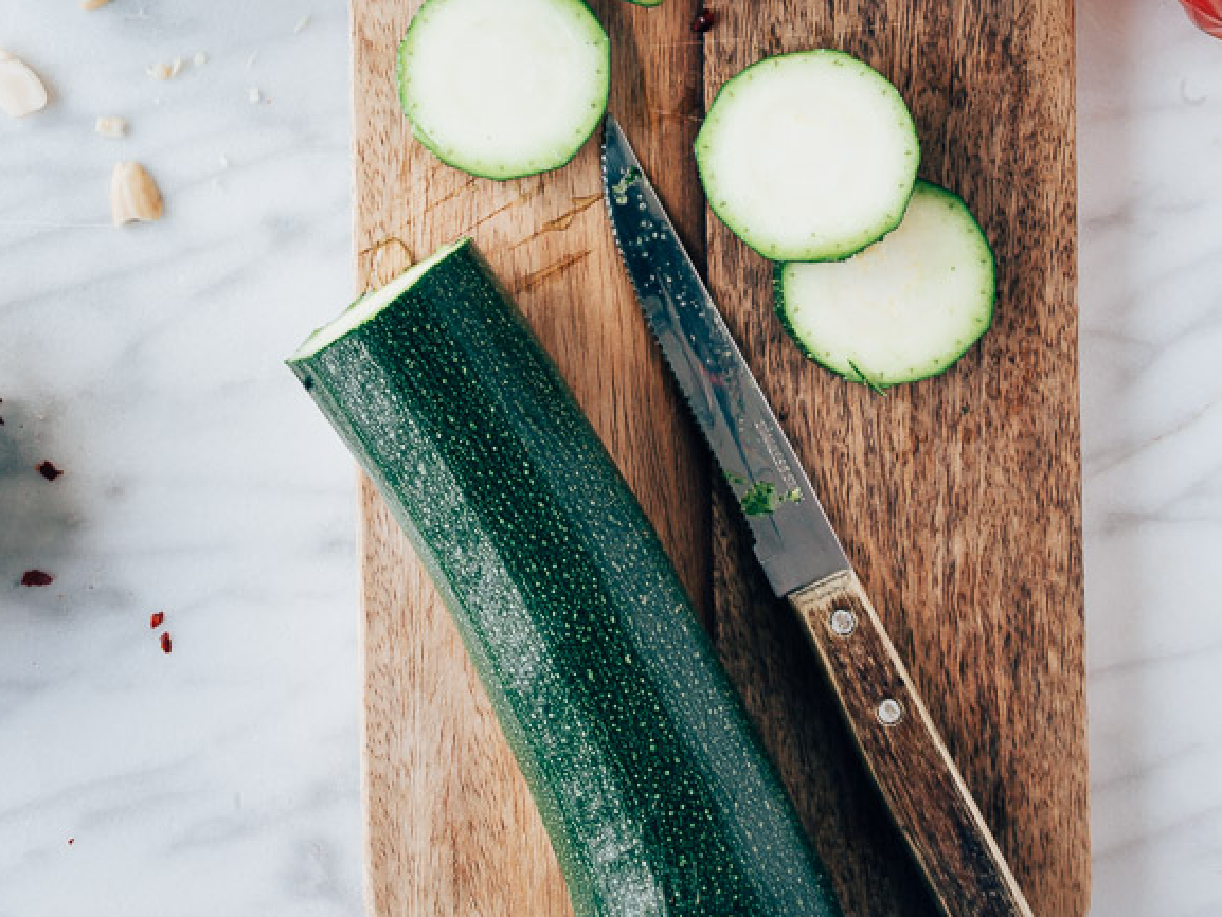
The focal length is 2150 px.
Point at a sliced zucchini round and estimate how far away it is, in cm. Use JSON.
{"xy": [896, 297], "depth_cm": 46.4}
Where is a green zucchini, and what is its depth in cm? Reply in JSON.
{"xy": [602, 710], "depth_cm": 43.7}
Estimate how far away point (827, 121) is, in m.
0.456
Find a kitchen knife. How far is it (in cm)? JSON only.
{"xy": [831, 600], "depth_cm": 46.0}
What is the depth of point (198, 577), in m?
0.509
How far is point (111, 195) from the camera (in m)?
0.507
